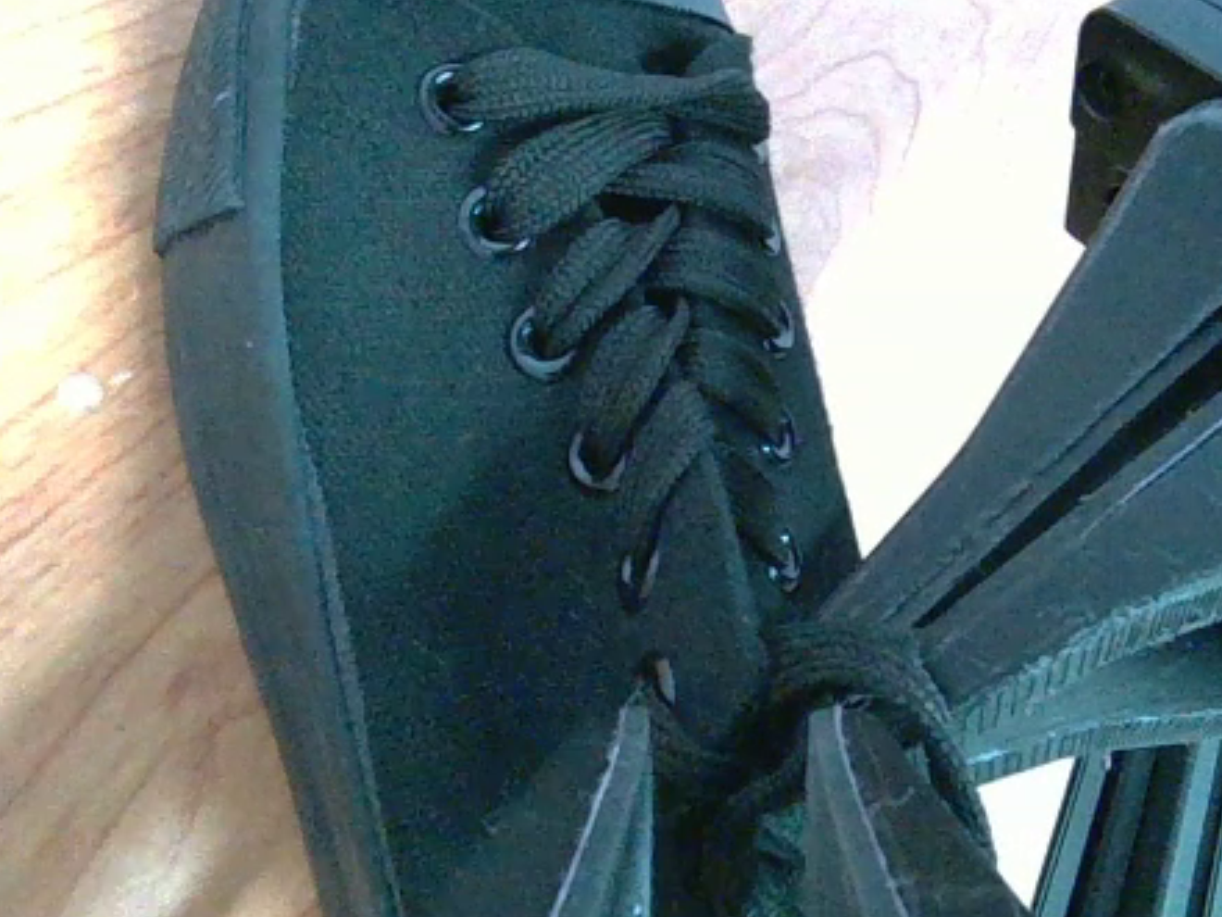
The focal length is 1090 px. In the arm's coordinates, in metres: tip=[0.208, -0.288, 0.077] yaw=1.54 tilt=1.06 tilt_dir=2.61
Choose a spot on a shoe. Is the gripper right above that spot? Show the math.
Shoe: at (498, 404)
Where the gripper would land: (693, 784)
Gap right in the picture ≈ -0.010 m
Gap up in the picture ≈ 0.044 m
Picture right, in the arm's axes = (cos(yaw), sin(yaw)) = (cos(1.54), sin(1.54)) = (0.031, 1.000)
Picture up, in the arm's axes = (-sin(yaw), cos(yaw)) = (-1.000, 0.031)
Move = gap right × picture right + gap up × picture up = -0.010 × (0.031, 1.000) + 0.044 × (-1.000, 0.031) = (-0.044, -0.009) m
Goal = tip + move = (0.208, -0.288) + (-0.044, -0.009) = (0.164, -0.297) m
Distance to move = √((-0.044)² + (-0.009)²) = 0.045 m
Lined up (within 0.02 m)? 0.045 ≥ 0.02, so no
